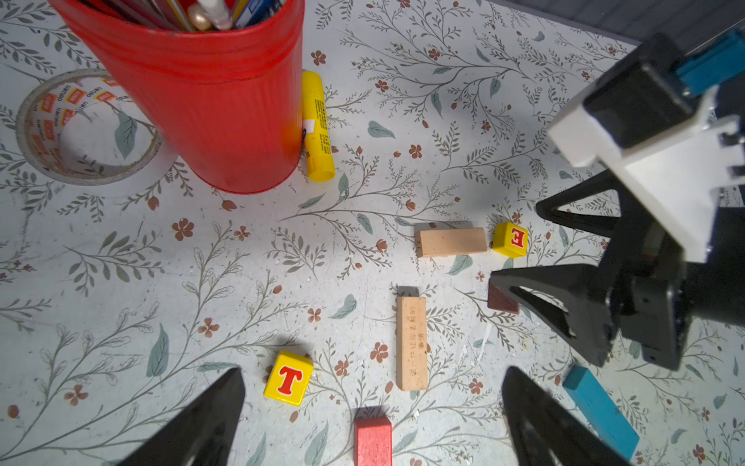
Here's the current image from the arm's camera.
Measured against the ribbed red pencil cup and the tape roll, the gripper tips sit closer to the ribbed red pencil cup.
In the gripper's frame, the small red cube's up/down displacement from the approach line is 15.1 cm down.
To be level with the small red cube, the gripper must still advance 5.8 cm.
Measured sideways from the fingers, the position of the small red cube is 0.2 cm right.
Measured at the fingertips, my distance to the tan plank seen at (412, 374) is 15.8 cm.
